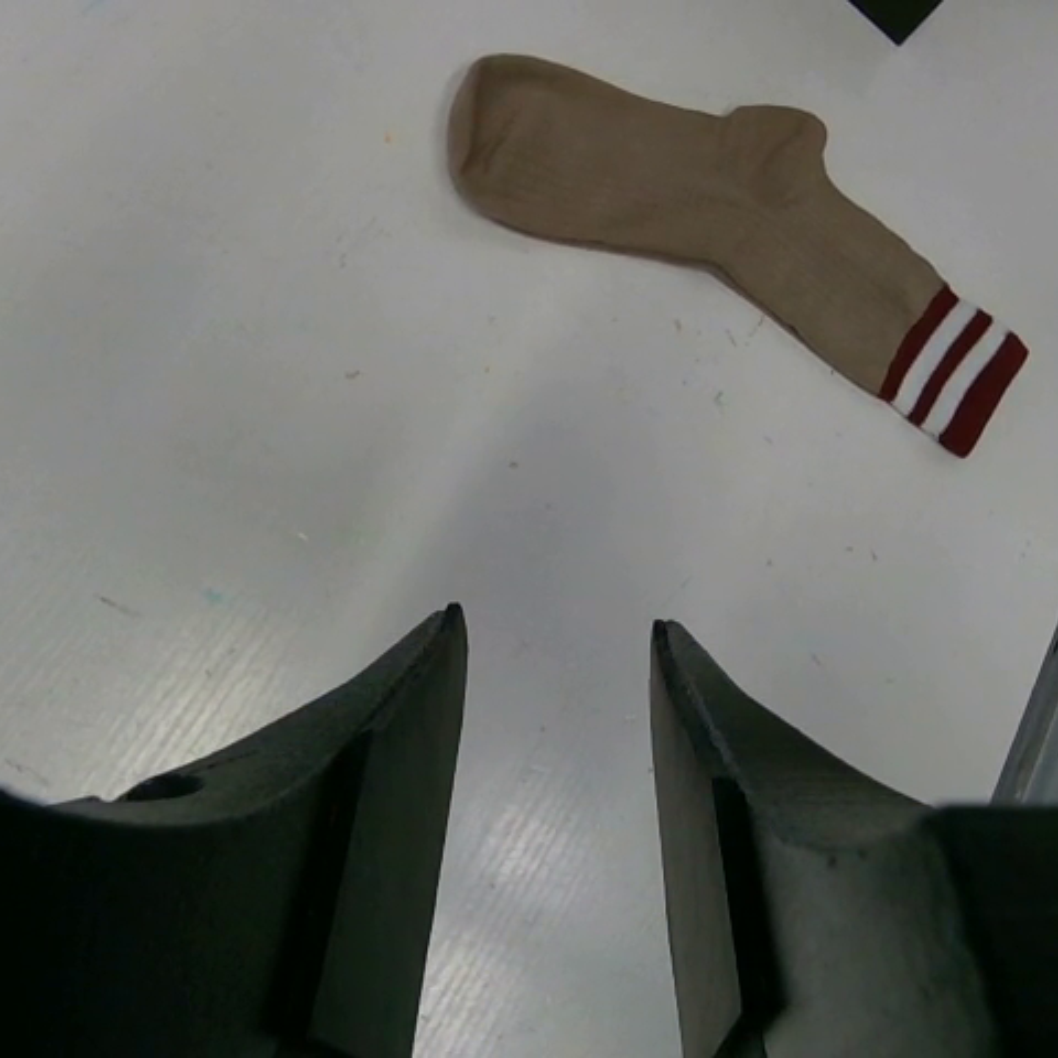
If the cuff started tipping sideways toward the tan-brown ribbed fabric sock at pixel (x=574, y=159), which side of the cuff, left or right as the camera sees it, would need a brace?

Left.

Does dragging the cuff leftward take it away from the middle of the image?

No.

